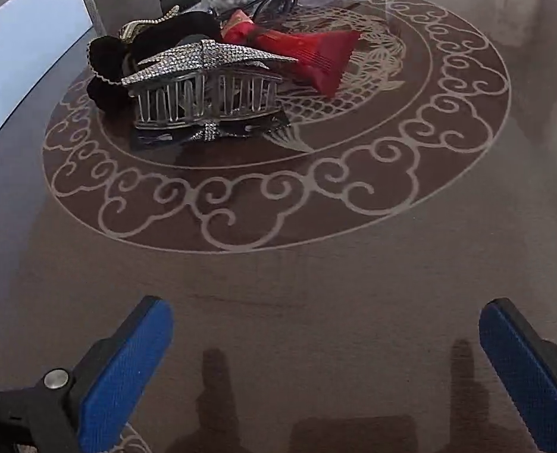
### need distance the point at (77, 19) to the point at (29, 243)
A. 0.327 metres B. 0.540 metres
A.

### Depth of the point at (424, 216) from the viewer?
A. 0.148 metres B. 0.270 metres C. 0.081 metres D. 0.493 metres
A.

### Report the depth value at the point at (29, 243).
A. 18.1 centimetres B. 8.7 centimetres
A.

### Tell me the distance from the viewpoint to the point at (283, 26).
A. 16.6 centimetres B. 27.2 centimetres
B.

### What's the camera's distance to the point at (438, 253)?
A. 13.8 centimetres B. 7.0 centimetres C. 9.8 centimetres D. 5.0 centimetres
A.

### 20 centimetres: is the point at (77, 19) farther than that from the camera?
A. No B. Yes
B.

